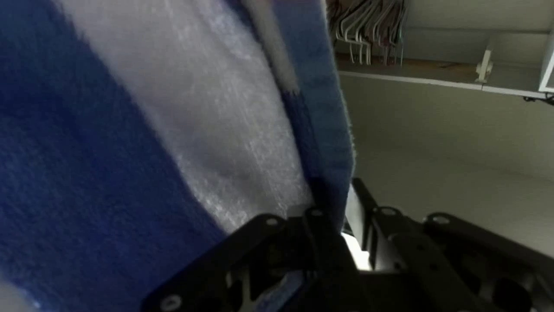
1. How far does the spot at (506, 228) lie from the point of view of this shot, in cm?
139.6 cm
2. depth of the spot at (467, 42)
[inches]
53.1 in
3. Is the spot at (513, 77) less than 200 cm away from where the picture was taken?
Yes
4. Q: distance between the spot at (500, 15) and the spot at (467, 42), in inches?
5.6 in
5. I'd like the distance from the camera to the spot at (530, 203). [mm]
1457 mm
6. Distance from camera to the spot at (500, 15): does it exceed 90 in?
No
